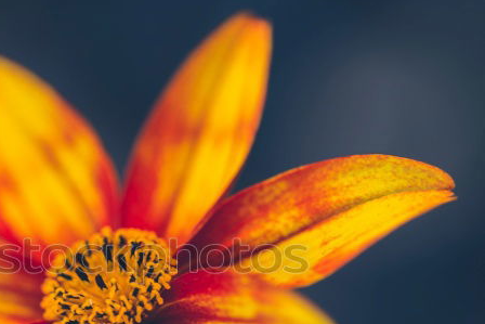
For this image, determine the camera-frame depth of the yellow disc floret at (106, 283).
11.1 centimetres
